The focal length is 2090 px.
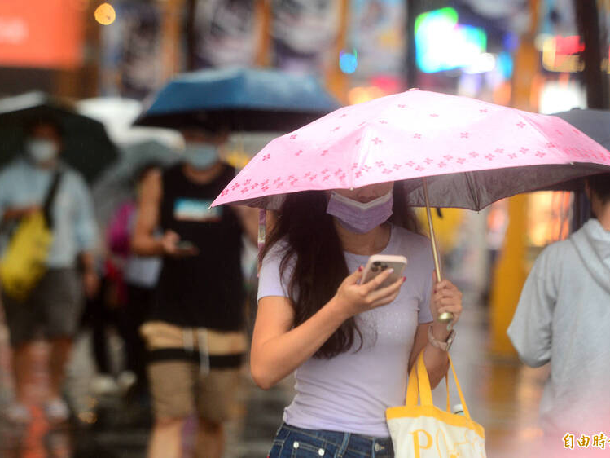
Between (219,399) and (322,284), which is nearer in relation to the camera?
(322,284)

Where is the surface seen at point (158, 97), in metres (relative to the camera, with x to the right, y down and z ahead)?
(-0.89, -0.80, 12.67)

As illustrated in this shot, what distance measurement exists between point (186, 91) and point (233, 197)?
22.0 ft

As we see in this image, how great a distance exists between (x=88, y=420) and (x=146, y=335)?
226 inches

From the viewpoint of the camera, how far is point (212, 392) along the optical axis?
10759 millimetres

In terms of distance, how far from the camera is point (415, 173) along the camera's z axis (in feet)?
16.9

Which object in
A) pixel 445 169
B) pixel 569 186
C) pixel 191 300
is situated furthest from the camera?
pixel 191 300

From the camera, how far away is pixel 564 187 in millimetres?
7994

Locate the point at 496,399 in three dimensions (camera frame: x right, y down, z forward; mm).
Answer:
(1732, 1544, 18949)

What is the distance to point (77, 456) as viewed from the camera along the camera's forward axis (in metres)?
13.7

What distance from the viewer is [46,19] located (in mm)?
27476

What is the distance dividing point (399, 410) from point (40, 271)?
10.1 m

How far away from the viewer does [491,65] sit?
4321 cm

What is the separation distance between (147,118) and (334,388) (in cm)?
722

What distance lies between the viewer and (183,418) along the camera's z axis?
34.7ft

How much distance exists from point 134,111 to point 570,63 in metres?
10.3

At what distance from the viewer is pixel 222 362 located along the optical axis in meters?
10.8

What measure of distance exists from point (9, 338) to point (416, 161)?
10645mm

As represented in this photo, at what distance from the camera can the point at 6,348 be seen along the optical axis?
86.4 feet

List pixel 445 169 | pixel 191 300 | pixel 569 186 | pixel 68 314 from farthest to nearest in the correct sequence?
pixel 68 314
pixel 191 300
pixel 569 186
pixel 445 169

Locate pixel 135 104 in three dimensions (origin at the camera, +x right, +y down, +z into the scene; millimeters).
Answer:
(-2231, -1636, 27583)

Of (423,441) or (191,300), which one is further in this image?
(191,300)

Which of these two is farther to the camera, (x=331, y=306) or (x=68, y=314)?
(x=68, y=314)
